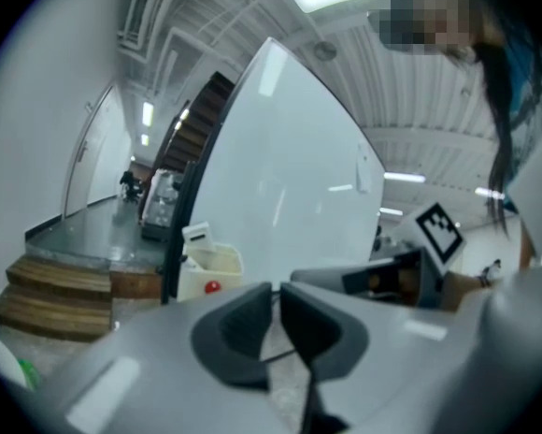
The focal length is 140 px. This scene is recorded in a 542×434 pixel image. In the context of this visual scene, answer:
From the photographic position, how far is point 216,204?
0.326m

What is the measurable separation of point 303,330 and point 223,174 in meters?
0.335

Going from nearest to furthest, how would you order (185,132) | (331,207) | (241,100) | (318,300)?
(318,300) < (241,100) < (331,207) < (185,132)

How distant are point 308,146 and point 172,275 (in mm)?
560

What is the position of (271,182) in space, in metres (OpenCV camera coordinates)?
(0.001, -0.099, 0.398)

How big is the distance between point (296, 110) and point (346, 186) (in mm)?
407

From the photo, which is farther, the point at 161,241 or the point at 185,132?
the point at 185,132

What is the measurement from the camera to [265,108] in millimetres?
352

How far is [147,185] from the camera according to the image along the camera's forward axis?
219.4cm

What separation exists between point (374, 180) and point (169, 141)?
3355 mm

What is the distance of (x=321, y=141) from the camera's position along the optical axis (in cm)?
49.2

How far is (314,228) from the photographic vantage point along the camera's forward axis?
20.58 inches

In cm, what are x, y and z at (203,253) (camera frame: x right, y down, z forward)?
(-14.2, 7.8, 27.5)

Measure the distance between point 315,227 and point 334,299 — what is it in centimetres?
47.3

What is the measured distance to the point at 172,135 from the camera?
2.292 m

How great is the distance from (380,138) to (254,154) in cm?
248.1

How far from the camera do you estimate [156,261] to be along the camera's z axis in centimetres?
128.8

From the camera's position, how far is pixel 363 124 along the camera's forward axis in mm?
1803

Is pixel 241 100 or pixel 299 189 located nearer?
pixel 241 100

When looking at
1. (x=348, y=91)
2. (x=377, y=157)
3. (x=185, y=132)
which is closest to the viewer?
(x=377, y=157)

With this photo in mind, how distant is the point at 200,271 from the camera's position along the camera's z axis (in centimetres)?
22.8

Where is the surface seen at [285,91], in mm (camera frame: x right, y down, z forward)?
(47, -425, 377)

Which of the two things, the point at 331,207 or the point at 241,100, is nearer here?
the point at 241,100
